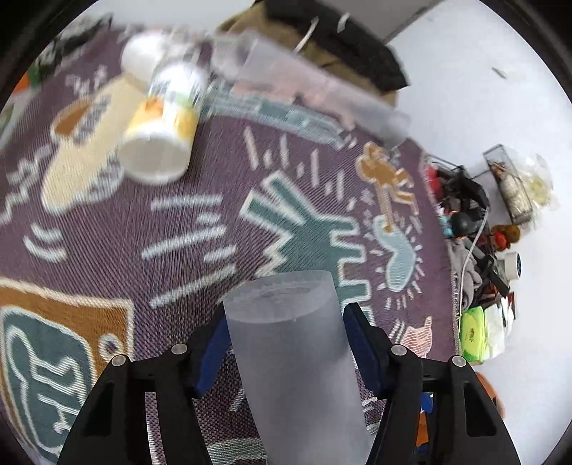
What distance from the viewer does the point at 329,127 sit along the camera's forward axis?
0.32 m

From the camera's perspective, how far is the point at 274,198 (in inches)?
8.76

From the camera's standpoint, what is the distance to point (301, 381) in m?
0.08

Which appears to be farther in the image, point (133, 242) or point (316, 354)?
point (133, 242)

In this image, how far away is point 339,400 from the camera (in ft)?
0.28

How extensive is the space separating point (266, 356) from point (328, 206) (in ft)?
0.68

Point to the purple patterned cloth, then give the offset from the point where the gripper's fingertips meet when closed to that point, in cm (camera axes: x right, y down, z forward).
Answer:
(200,228), offset (-7.4, -5.1, 4.7)

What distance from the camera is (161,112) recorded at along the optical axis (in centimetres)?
11.9

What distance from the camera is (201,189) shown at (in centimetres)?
18.7

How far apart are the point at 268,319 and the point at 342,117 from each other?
0.40 meters

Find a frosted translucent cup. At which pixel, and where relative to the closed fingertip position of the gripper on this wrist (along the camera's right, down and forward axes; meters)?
(296,354), offset (0.004, 0.008, -0.048)

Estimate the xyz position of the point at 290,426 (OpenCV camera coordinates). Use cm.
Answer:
(0.1, 8.4, 7.9)

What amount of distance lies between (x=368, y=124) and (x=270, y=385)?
0.45 metres

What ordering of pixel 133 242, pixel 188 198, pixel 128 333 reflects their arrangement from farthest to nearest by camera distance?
pixel 188 198
pixel 133 242
pixel 128 333

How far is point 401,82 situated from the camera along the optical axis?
425 mm

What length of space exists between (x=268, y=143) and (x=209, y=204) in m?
0.11

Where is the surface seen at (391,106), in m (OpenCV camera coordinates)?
(0.296, -0.405, 0.480)

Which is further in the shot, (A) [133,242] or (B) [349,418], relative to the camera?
(A) [133,242]

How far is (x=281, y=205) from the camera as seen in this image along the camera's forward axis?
0.737ft

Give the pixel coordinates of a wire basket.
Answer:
[508,182]
